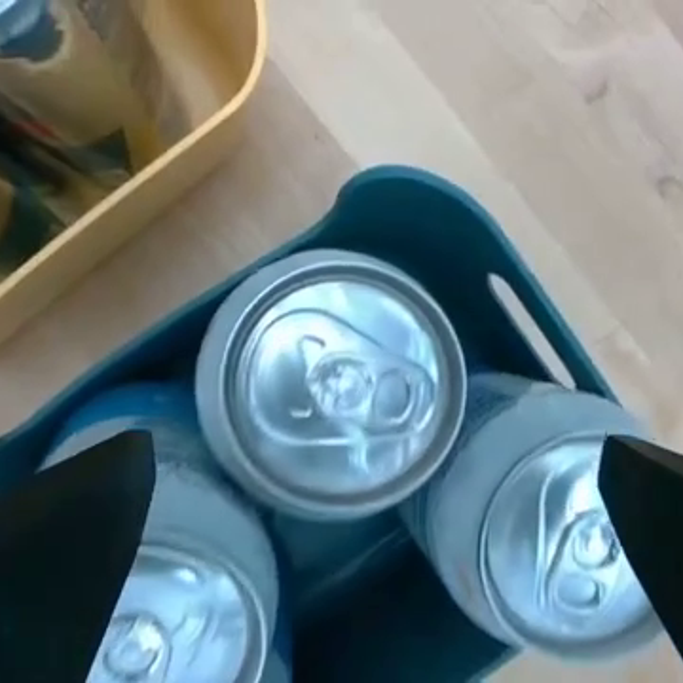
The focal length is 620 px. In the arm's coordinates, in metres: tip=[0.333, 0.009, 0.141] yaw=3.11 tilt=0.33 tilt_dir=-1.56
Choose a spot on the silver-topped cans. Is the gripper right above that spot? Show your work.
Silver-topped cans: at (332, 386)
Where the gripper would land: (367, 427)
Error right in the picture: about -0.008 m
Error up in the picture: about 0.009 m
Picture right, in the arm's axes = (cos(yaw), sin(yaw)) = (cos(3.11), sin(3.11)) = (-1.000, 0.032)
Picture up, in the arm's axes = (-sin(yaw), cos(yaw)) = (-0.032, -1.000)
Move = error right * picture right + error up * picture up = -0.008 * (-1.000, 0.032) + 0.009 * (-0.032, -1.000) = (0.008, -0.009) m
Target = tip + move = (0.333, 0.009) + (0.008, -0.009) = (0.341, 0.000) m
Length of the move = sqrt(0.008^2 + (-0.009)^2) = 0.012 m
Lined up (within 0.02 m)? 0.012 < 0.02, so yes
